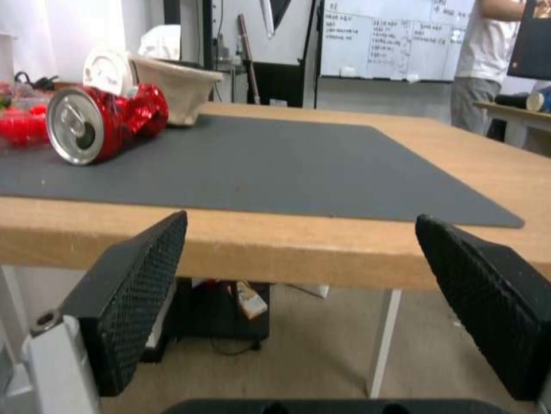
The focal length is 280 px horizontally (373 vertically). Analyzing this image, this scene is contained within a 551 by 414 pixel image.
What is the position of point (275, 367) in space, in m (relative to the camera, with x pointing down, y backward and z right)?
(0.458, -1.063, -0.001)

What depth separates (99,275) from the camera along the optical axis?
72 mm

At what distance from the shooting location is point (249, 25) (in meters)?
2.545

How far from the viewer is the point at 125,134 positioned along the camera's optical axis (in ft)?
0.963

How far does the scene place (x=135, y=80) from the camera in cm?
43.6

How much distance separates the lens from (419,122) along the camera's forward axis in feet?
2.130

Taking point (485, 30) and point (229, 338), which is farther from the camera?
point (485, 30)

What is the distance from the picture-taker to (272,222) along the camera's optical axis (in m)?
0.185

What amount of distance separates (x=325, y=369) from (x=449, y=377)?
1.564 feet

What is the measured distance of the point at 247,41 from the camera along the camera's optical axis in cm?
253.1

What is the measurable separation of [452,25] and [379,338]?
7.848 ft

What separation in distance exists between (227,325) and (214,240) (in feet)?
3.319

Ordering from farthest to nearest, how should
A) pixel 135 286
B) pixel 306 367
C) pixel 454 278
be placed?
pixel 306 367 > pixel 454 278 > pixel 135 286

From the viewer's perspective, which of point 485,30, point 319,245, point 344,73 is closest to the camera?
point 319,245

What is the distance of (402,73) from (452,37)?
470 millimetres

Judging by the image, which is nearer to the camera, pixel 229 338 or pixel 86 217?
pixel 86 217

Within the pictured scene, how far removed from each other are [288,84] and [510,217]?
8.586 feet

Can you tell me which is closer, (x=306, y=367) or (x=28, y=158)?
(x=28, y=158)

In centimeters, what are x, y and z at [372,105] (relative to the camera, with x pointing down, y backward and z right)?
(-76.6, -279.5, 97.2)

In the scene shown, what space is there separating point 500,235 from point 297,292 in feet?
4.212

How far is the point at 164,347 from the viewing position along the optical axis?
1081 millimetres

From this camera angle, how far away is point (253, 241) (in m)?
0.164

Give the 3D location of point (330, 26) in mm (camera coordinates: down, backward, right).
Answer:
(-1139, -2339, 463)
